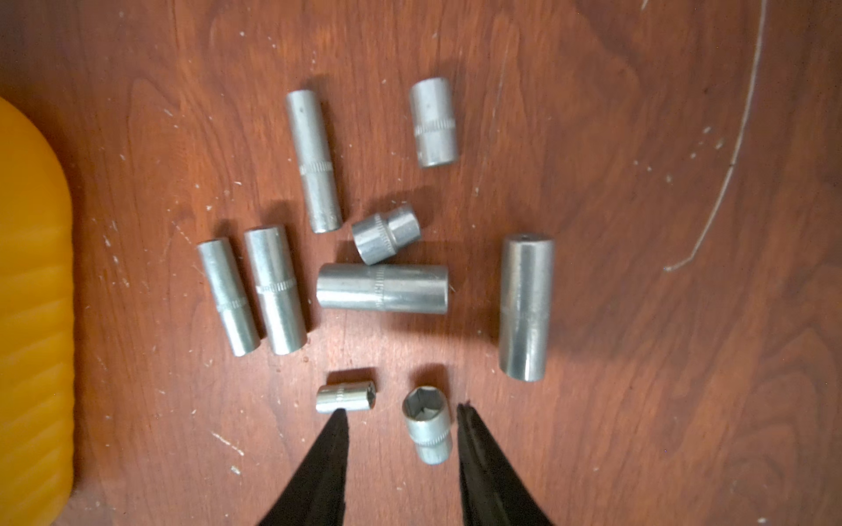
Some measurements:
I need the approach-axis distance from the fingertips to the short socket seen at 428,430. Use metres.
0.009

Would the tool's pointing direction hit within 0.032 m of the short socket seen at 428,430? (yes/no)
Yes.

